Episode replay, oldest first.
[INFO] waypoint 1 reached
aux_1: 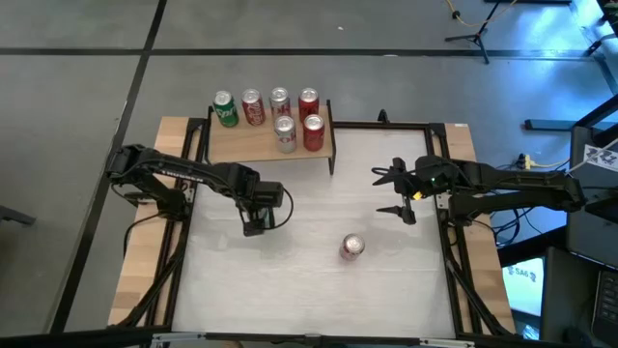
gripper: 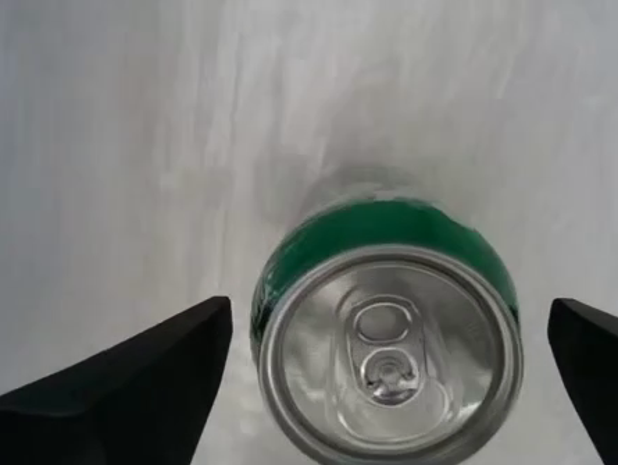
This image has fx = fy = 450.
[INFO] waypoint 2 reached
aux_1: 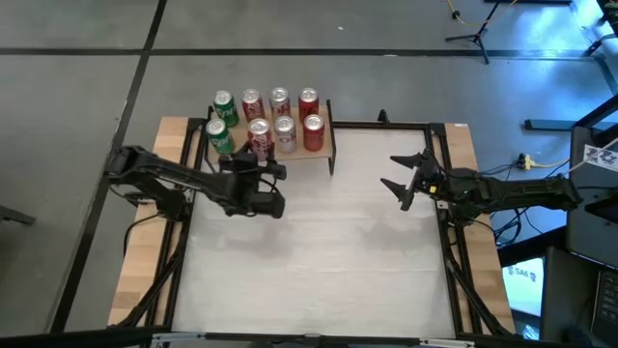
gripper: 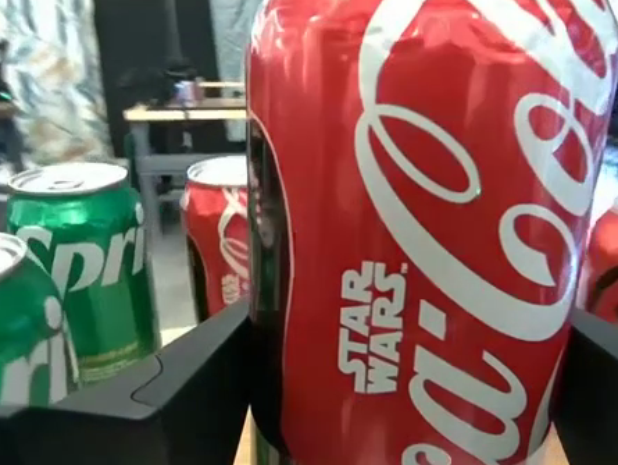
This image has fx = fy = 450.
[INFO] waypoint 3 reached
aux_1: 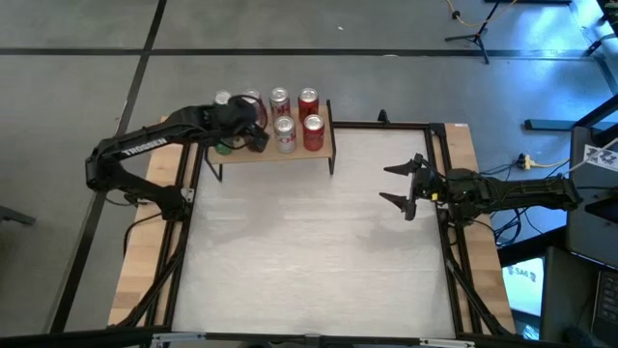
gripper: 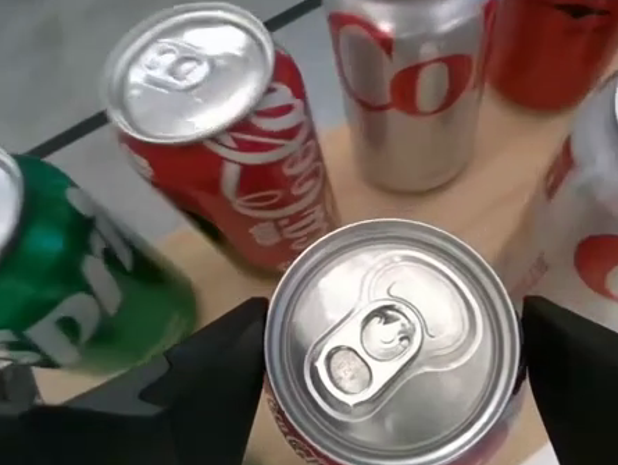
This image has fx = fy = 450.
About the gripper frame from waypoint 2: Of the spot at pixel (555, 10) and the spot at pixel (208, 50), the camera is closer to the spot at pixel (555, 10).
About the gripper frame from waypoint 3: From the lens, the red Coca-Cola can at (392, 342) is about 4 in away.
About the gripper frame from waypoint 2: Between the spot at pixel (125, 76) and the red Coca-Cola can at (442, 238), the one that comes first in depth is the red Coca-Cola can at (442, 238).
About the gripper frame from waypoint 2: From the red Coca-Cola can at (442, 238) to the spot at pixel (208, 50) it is 148 in.
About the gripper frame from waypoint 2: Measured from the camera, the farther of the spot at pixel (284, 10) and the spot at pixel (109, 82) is the spot at pixel (109, 82).
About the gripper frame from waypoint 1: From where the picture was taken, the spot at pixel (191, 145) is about 8 in away.
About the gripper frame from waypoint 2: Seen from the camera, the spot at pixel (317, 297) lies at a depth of 3 in.
